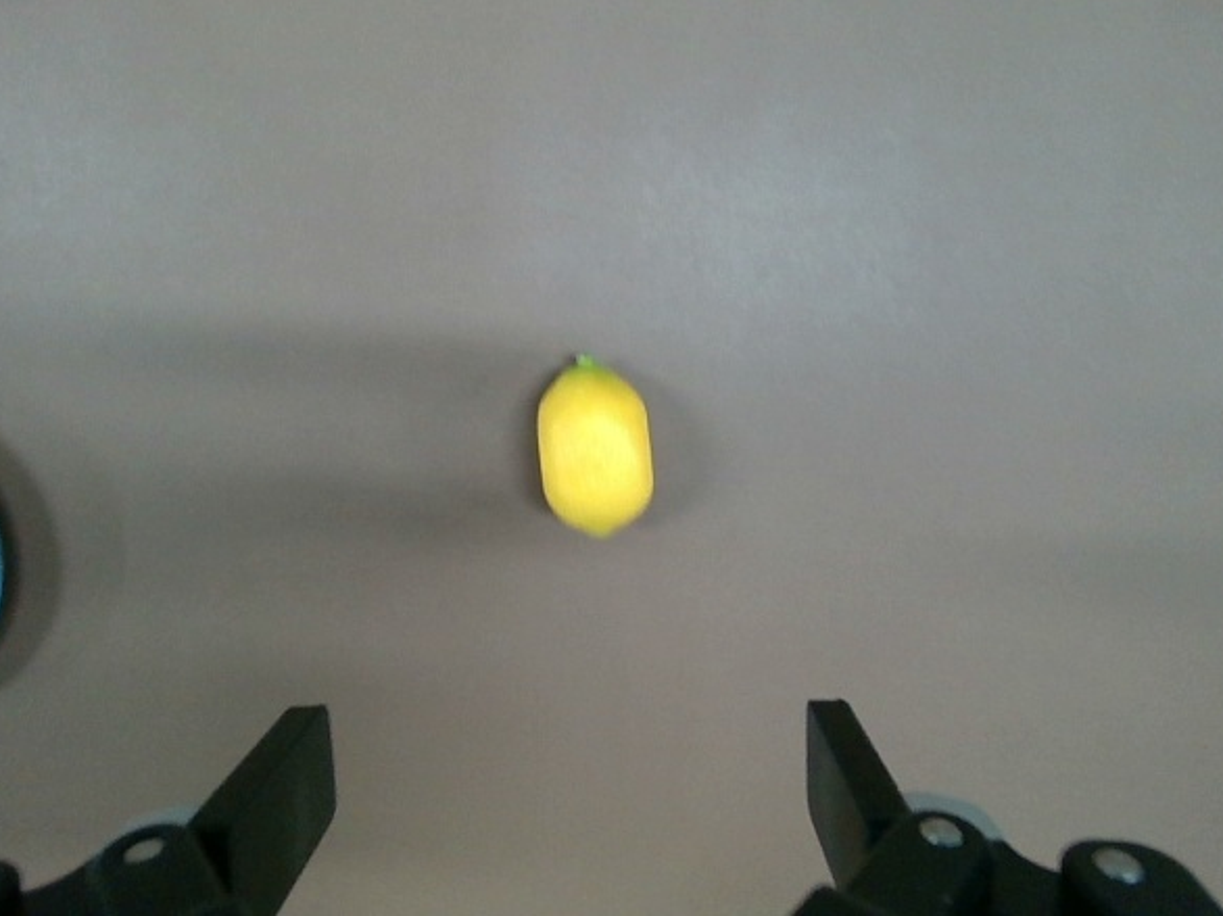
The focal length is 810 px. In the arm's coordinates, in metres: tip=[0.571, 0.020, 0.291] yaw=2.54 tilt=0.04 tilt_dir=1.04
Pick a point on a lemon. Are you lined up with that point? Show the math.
Lemon: pixel (593, 441)
Going straight down, the gripper lands at: (596, 470)
Gap right in the image ~ -0.002 m
Gap up in the image ~ 0.015 m
Image right, in the arm's axes = (cos(yaw), sin(yaw)) = (cos(2.54), sin(2.54)) = (-0.824, 0.566)
Image up, in the arm's axes = (-sin(yaw), cos(yaw)) = (-0.566, -0.824)
Move = gap right * image right + gap up * image up = -0.002 * (-0.824, 0.566) + 0.015 * (-0.566, -0.824) = (-0.007, -0.013) m
Target = tip + move = (0.571, 0.020) + (-0.007, -0.013) = (0.564, 0.007) m
Distance to move = sqrt((-0.007)**2 + (-0.013)**2) = 0.015 m
Lined up (within 0.02 m)? 0.015 < 0.02, so yes
